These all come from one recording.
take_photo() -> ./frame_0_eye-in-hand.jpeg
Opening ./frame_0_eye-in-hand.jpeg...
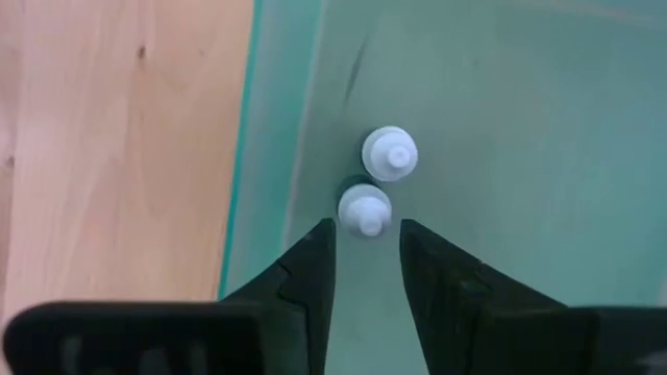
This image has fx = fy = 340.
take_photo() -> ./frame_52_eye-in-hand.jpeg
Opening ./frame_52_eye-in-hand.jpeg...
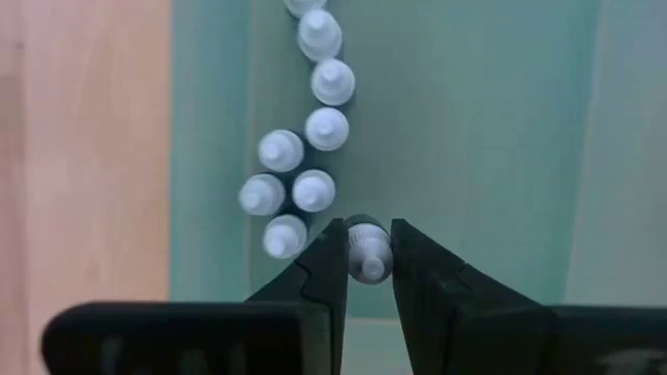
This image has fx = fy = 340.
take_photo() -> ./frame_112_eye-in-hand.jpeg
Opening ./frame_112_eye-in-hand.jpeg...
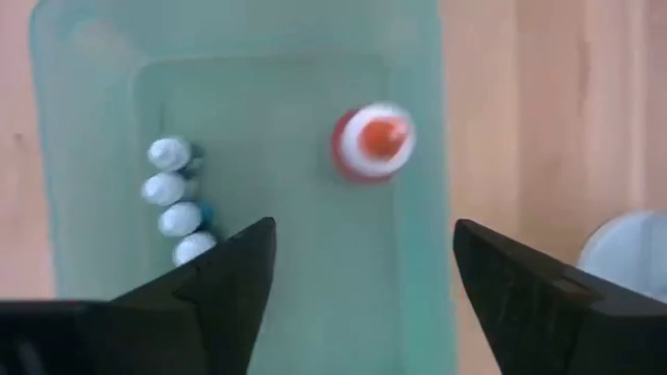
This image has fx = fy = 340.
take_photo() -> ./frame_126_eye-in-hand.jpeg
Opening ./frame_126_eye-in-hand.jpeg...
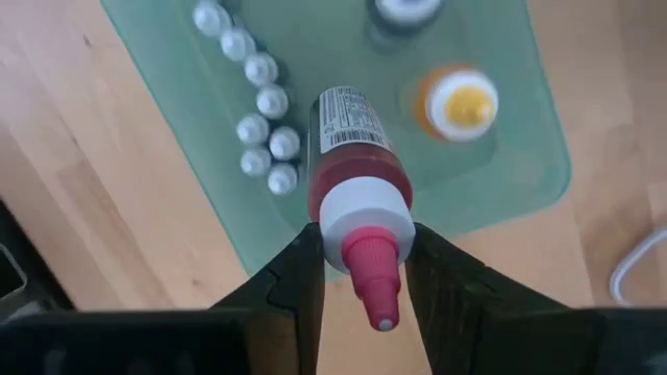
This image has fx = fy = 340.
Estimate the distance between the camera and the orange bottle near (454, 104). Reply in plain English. Roughly 13.4cm from the viewpoint.
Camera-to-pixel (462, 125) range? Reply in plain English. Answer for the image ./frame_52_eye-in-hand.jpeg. 16.9cm, roughly.
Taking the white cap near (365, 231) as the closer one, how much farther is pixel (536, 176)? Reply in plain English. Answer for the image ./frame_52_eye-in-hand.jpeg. My estimate is 7.1cm.
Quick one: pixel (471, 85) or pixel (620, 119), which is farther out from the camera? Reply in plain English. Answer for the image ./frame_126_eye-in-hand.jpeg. Pixel (620, 119) sits farther back.
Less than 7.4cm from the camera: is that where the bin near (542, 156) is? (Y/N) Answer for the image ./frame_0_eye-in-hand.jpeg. N
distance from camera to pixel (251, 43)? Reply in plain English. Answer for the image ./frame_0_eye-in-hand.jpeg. Depth: 13.5cm.
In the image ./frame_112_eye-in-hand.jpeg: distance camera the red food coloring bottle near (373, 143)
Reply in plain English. Looks like 12.6cm.
